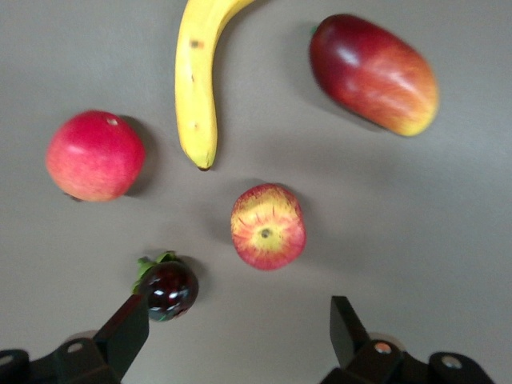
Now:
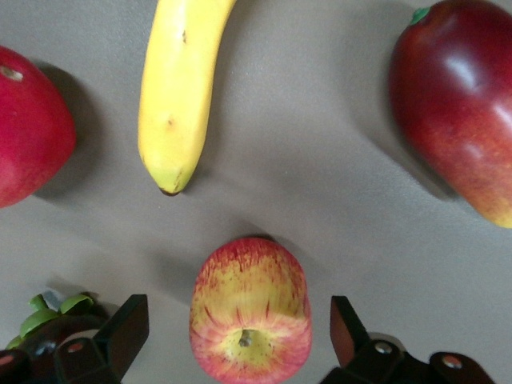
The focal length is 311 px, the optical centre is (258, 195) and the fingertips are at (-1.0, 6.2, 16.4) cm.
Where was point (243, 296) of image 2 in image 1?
[258, 207]
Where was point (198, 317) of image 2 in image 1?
[236, 225]
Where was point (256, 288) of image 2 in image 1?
[265, 202]
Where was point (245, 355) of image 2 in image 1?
[266, 245]
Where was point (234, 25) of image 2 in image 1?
[218, 63]
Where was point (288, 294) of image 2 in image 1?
[284, 203]
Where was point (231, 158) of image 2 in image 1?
[236, 142]
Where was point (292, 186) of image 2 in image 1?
[277, 148]
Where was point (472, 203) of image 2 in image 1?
[382, 125]
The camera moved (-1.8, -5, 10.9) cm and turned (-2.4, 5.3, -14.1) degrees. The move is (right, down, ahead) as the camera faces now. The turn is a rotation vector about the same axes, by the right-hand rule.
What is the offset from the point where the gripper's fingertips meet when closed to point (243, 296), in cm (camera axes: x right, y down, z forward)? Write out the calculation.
Match in image 1: (258, 207)
Lens distortion: small
Without the rotation = (258, 207) rotated by (2.4, -5.3, 14.1) degrees = (228, 190)
Disparity in y = 190 - 296 = -106 px
Pixels from centre = 190 - 195 = -5 px
Depth = (focal length * move down - pixels from centre * move ahead) / disparity = (311 * (-5) - (-5) * 10.9) / (-106) = (-1555 - (-54.5)) / (-106) = -1500.5 / (-106) = 14.2 cm
Right of the camera = (x - centre x) * depth / focal length = (243 - 258) * 14.2 / 311 = -0.7 cm
Down from the camera = (y - centre y) * depth / focal length = (296 - 195) * 14.2 / 311 = 4.6 cm
Offset = (right, down, depth) - fingertips = (-0.7, 4.6, 14.2) - (-1.0, 6.2, 16.4) = (0.3, -1.6, -2.2) cm
Between the fingers? maybe
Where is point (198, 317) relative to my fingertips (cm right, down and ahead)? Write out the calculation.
Match in image 1: (236, 225)
Lens distortion: small
Without the rotation = (236, 225) rotated by (2.4, -5.3, 14.1) degrees = (202, 202)
Disparity in y = 202 - 317 = -115 px
Pixels from centre = 202 - 195 = 7 px
Depth = (focal length * move down - pixels from centre * move ahead) / disparity = (311 * (-5) - 7 * 10.9) / (-115) = (-1555 - 76.3) / (-115) = -1631.3 / (-115) = 14.2 cm
Right of the camera = (x - centre x) * depth / focal length = (198 - 258) * 14.2 / 311 = -2.7 cm
Down from the camera = (y - centre y) * depth / focal length = (317 - 195) * 14.2 / 311 = 5.6 cm
Offset = (right, down, depth) - fingertips = (-2.7, 5.6, 14.2) - (-1.0, 6.2, 16.4) = (-1.7, -0.6, -2.2) cm
Between the fingers? yes
